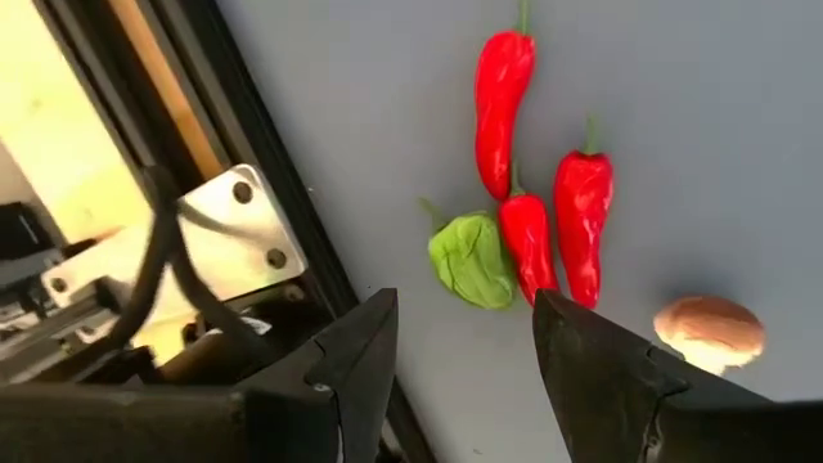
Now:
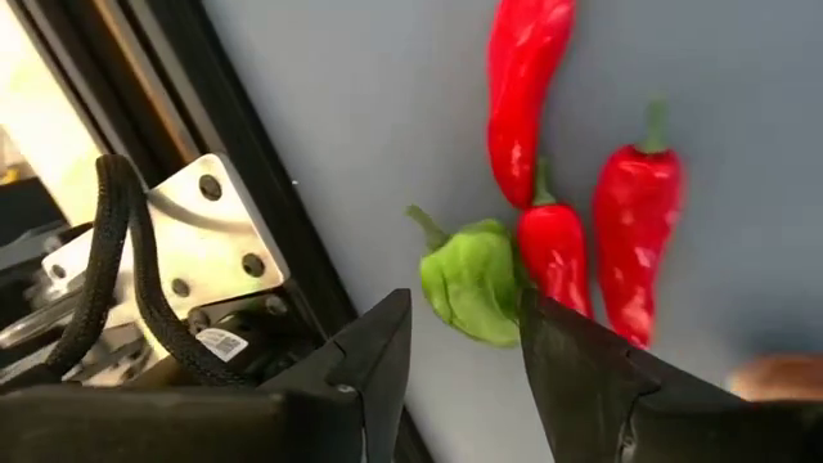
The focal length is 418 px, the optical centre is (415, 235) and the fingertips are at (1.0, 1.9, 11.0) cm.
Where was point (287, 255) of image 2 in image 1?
[306, 249]
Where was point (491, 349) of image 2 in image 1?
[487, 311]
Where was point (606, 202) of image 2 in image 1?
[562, 192]
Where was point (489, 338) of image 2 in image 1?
[483, 304]
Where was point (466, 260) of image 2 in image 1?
[463, 238]
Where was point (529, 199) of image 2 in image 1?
[506, 192]
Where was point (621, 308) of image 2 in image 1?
[577, 270]
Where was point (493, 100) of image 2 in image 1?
[479, 120]
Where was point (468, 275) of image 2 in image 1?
[465, 251]
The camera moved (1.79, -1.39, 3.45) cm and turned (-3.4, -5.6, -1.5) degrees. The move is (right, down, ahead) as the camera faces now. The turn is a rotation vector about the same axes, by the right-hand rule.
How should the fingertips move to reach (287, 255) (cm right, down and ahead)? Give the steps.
In image 1: (306, 249)
Lens distortion: small
Without the rotation = (306, 249) rotated by (3.4, 5.6, 1.5) degrees = (349, 222)
Shift in x = 349 − 287 = 62 px
Pixels from centre = 349 − 415 = -66 px
Depth = (focal length × move right − pixels from centre × move ahead) / shift = (418 × 1.79 − (-66) × 3.45) / 62 = (748.22 − (-227.7)) / 62 = 975.92 / 62 = 15.7 cm
Right of the camera = (x − centre x) × depth / focal length = (287 − 415) × 15.7 / 418 = -4.8 cm
Down from the camera = (y − centre y) × depth / focal length = (255 − 235) × 15.7 / 418 = 0.8 cm
From the fingertips = (right, down, depth) − fingertips = (-4.8, 0.8, 15.7) − (1.0, 1.9, 11.0) = (-5.8, -1.1, 4.7) cm
Is that point where the fingertips would close? no
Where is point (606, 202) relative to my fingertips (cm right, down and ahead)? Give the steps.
In image 1: (562, 192)
Lens distortion: small
Without the rotation = (562, 192) rotated by (3.4, 5.6, 1.5) degrees = (613, 169)
Shift in y = 169 − 202 = -33 px
Pixels from centre = 169 − 235 = -66 px
Depth = (focal length × move down − pixels from centre × move ahead) / shift = (418 × (-1.39) − (-66) × 3.45) / (-33) = (-581.02 − (-227.7)) / (-33) = -353.32 / (-33) = 10.7 cm
Right of the camera = (x − centre x) × depth / focal length = (606 − 415) × 10.7 / 418 = 4.9 cm
Down from the camera = (y − centre y) × depth / focal length = (202 − 235) × 10.7 / 418 = -0.8 cm
From the fingertips = (right, down, depth) − fingertips = (4.9, -0.8, 10.7) − (1.0, 1.9, 11.0) = (3.9, -2.7, -0.3) cm
Is that point where the fingertips would close? no
